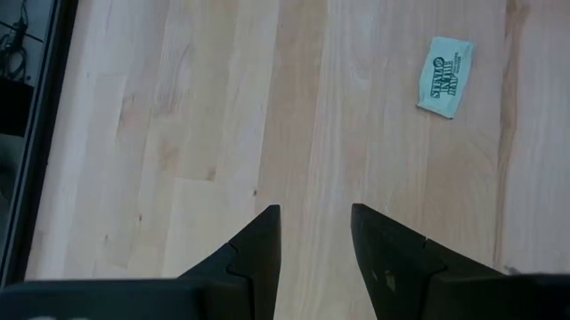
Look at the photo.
The sachet seen at (443,76), length end to end, in cm? Answer in JSON.

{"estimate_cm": 5.9}

Judging by the image, how wide do you think the sachet seen at (443,76) is, in cm? Answer in JSON.

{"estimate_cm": 3.4}

